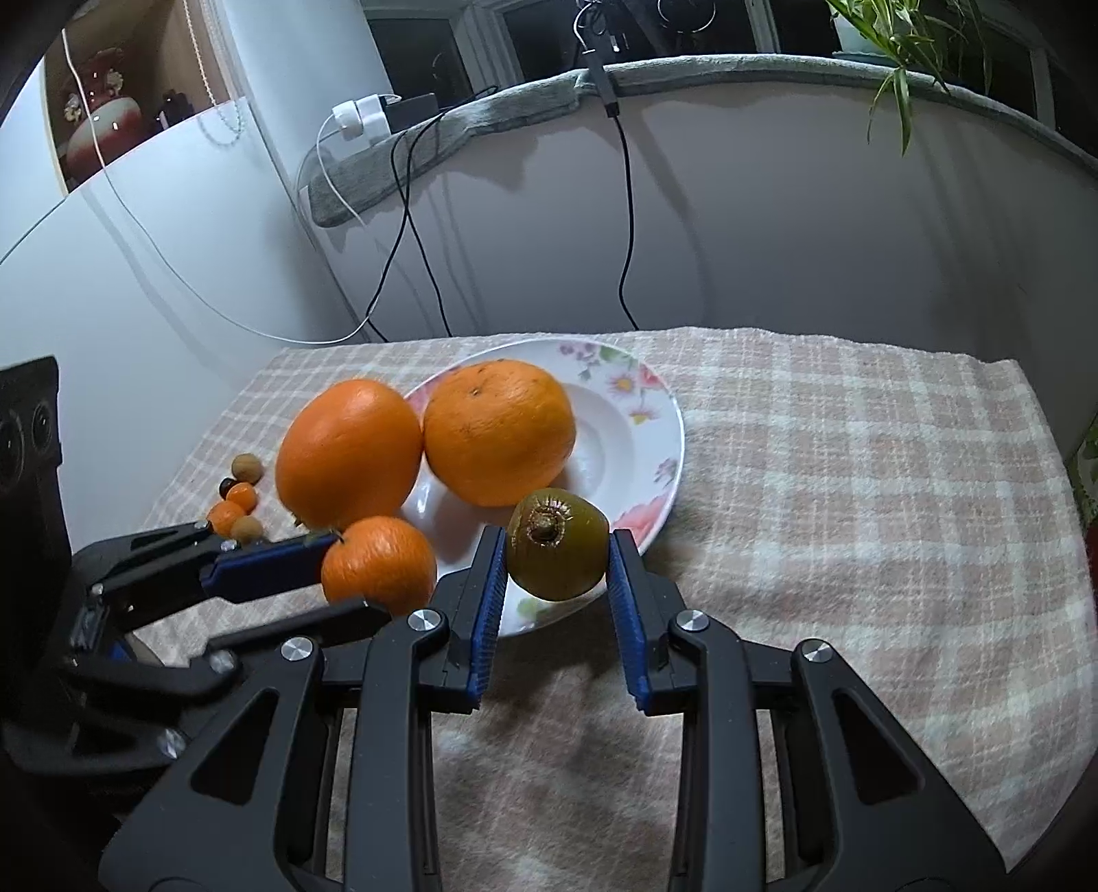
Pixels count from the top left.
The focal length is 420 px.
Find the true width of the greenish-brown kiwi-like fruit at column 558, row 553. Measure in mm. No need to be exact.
29 millimeters
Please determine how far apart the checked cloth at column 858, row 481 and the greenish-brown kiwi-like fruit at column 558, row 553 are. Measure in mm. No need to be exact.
156 millimeters
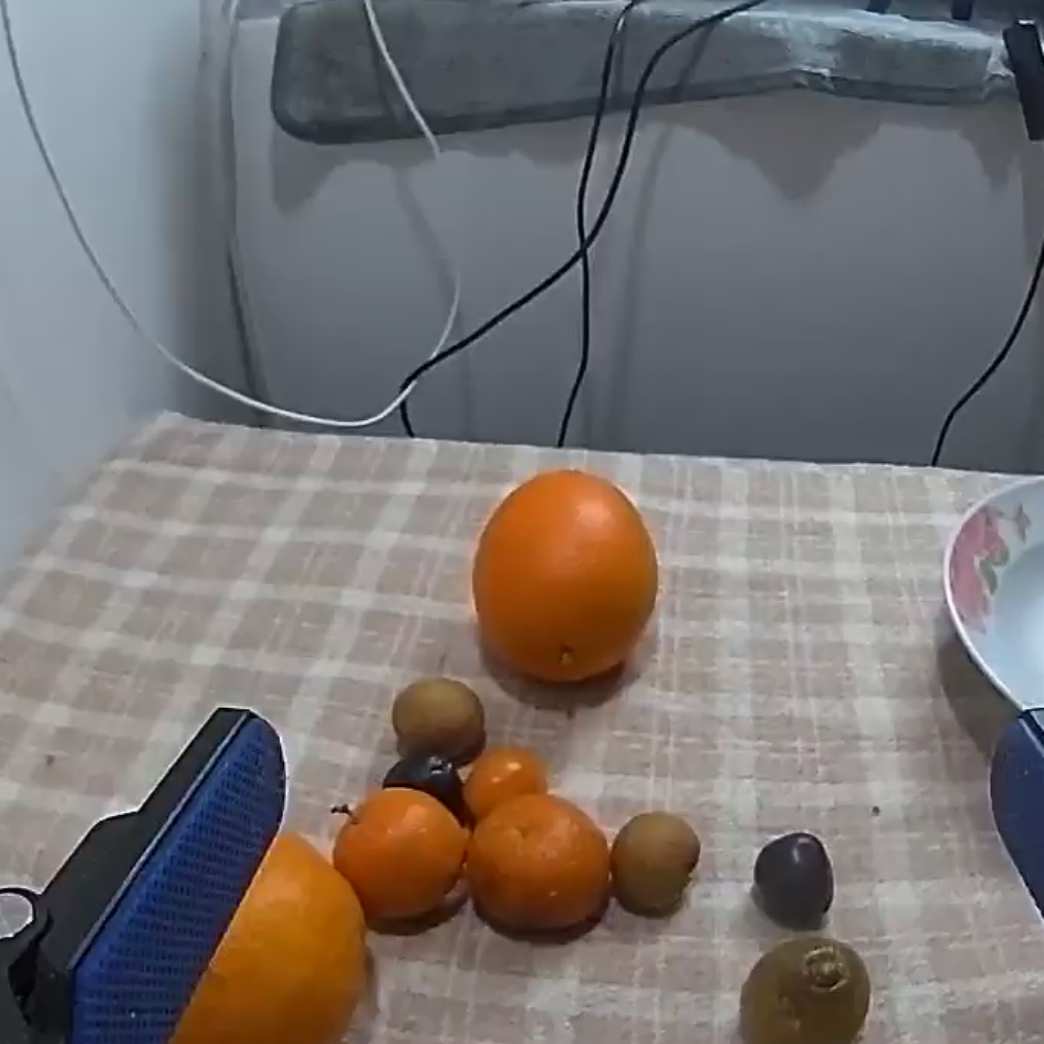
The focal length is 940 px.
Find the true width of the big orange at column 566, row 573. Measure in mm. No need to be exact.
63 millimeters
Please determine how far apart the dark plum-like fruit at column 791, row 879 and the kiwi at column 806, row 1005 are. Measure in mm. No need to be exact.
45 millimeters
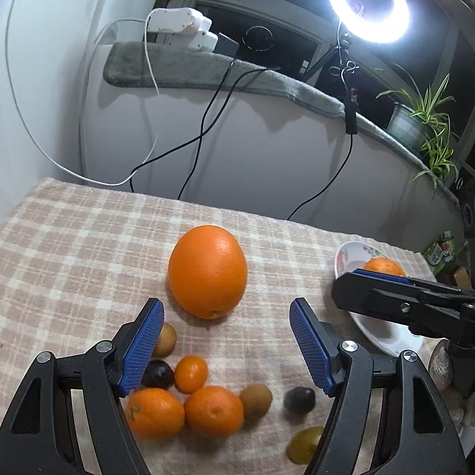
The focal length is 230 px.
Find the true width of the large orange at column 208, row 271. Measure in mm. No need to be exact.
62 millimeters
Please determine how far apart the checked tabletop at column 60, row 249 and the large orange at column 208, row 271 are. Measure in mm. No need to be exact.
155 millimeters
